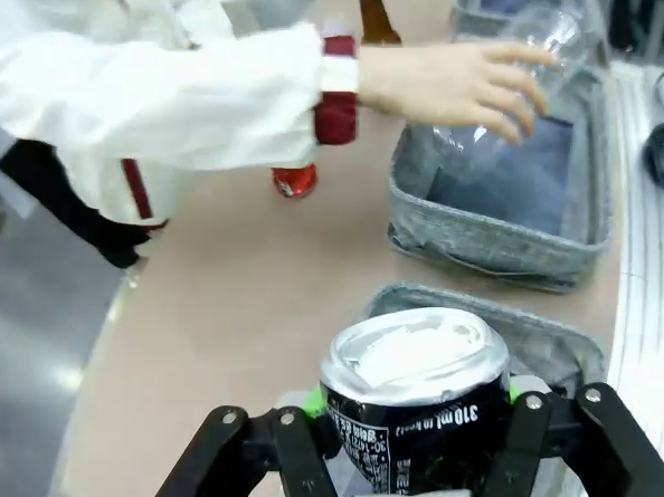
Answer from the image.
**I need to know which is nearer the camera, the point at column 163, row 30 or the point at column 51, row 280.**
The point at column 163, row 30.

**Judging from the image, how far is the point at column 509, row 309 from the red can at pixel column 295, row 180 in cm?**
30.4 centimetres.

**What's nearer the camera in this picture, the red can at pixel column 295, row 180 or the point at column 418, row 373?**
The point at column 418, row 373.

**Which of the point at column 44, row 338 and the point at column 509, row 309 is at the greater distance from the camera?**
The point at column 44, row 338.

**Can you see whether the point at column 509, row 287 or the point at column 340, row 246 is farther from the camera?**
The point at column 340, row 246.

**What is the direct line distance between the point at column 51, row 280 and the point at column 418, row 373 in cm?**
234.5 centimetres.

